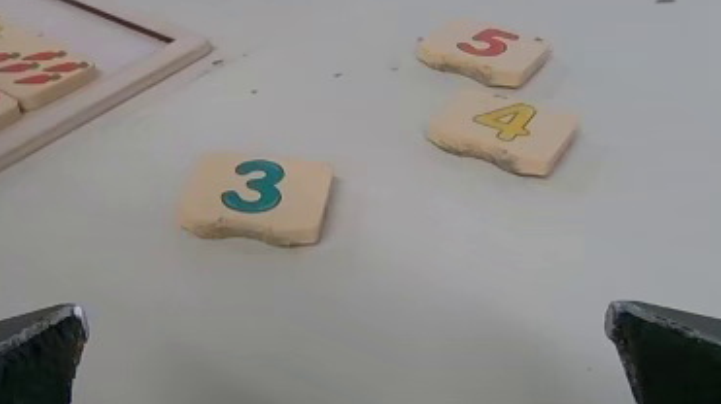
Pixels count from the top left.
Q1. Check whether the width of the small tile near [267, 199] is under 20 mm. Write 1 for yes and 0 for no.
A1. 0

